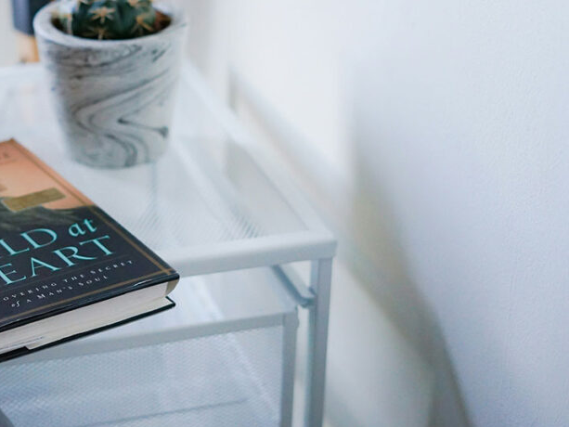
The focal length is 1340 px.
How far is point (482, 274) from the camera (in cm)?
82.9
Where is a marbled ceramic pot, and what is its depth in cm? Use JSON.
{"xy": [111, 90], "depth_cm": 97.7}
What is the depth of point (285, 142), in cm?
107.7
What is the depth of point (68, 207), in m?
0.896
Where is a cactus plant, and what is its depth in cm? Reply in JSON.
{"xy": [106, 9], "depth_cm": 96.8}
